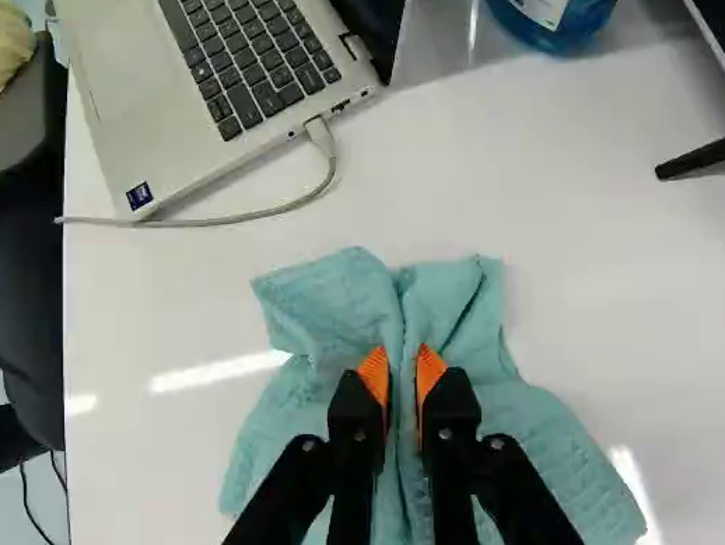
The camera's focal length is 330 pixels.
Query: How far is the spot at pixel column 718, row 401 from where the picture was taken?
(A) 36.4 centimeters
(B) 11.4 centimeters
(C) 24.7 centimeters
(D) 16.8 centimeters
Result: D
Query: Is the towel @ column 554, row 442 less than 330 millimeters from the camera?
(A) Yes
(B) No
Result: A
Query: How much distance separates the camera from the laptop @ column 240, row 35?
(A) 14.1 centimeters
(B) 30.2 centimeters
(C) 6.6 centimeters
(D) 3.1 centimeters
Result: B
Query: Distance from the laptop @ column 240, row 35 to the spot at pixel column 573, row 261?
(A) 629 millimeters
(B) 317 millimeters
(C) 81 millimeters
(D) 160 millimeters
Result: B
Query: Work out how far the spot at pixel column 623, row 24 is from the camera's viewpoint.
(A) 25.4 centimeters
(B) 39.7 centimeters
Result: A
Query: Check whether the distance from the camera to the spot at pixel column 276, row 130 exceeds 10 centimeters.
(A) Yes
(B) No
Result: A
